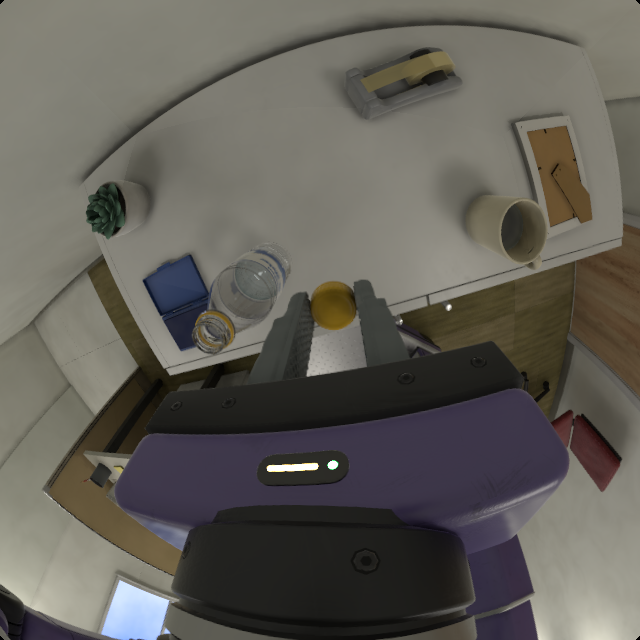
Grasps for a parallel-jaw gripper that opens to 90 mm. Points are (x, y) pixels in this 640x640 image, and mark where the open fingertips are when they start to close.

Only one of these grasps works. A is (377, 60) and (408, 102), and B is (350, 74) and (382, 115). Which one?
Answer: A

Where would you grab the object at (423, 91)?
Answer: [[383, 53], [394, 115]]

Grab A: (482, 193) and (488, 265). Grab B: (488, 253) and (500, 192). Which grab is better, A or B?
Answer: B

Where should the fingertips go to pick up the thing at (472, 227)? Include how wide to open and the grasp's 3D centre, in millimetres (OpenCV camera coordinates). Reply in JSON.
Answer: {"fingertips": [[485, 252], [496, 191]], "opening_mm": 90, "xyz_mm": [238, -136, 308]}

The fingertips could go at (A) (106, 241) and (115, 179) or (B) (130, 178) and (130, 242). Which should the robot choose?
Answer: A

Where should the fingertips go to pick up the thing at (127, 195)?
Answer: [[102, 181], [117, 240]]

